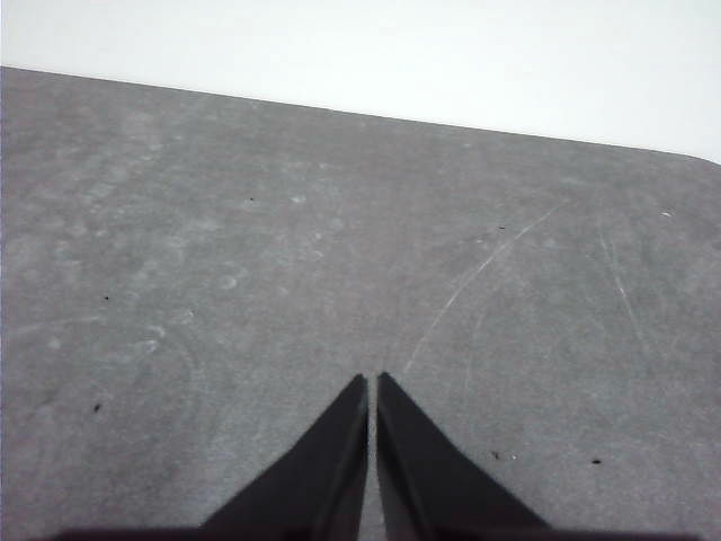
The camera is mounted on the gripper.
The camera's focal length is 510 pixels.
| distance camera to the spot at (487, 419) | 278 mm |
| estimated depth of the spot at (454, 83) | 644 mm |
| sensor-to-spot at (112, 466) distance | 224 mm |
